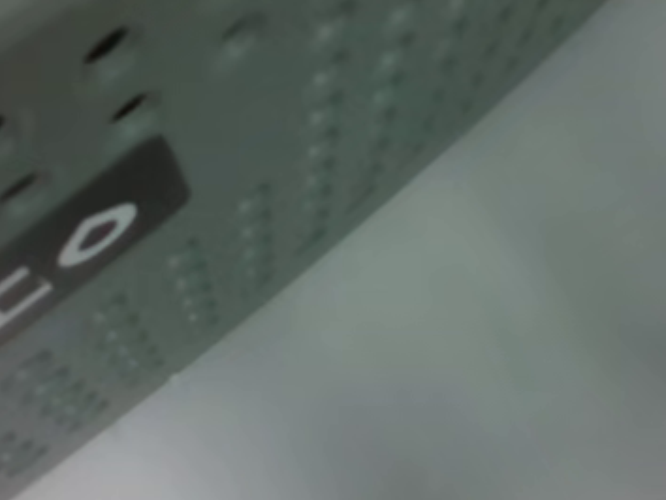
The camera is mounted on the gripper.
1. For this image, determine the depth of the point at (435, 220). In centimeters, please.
Close to 20.8 centimeters.
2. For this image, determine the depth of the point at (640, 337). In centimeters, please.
Close to 20.5 centimeters.
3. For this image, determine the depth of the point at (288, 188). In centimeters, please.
Close to 13.6 centimeters.
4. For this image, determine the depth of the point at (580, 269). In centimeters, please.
Close to 20.7 centimeters.
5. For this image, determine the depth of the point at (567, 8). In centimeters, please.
Close to 18.1 centimeters.
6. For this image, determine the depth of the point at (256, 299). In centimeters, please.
Close to 18.1 centimeters.
